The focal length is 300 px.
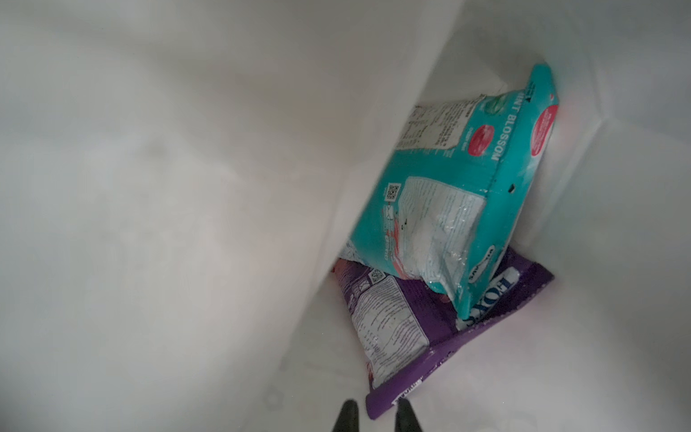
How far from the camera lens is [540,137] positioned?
0.490ft

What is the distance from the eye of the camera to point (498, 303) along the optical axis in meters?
0.16

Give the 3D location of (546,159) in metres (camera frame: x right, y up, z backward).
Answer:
(0.106, 0.027, -0.153)

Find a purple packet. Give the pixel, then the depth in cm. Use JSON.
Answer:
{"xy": [399, 332], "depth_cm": 19.8}

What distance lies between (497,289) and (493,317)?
0.050ft

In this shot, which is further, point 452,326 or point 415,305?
point 415,305

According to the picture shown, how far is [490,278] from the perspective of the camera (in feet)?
0.54

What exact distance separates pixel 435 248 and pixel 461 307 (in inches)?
1.34

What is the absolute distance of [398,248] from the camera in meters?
0.19

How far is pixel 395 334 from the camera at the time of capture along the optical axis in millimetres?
200

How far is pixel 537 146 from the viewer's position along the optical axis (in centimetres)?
15.0

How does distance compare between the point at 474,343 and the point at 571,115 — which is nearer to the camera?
the point at 571,115

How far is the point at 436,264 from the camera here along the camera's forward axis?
0.559ft

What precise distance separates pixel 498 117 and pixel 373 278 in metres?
0.13

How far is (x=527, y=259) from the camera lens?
16.0cm

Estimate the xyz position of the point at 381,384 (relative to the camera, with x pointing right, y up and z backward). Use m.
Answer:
(0.026, -0.110, -0.201)

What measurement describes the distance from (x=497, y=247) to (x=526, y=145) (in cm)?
5.1

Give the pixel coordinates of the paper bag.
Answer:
(120, 193)

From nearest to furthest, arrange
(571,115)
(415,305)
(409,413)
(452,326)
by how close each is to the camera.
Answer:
1. (409,413)
2. (571,115)
3. (452,326)
4. (415,305)
